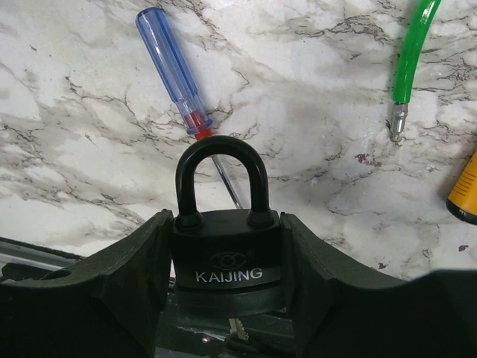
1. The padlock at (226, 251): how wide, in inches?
Approximately 1.9 inches
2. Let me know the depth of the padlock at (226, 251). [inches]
Approximately 5.1 inches
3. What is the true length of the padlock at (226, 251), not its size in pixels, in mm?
Approximately 87 millimeters
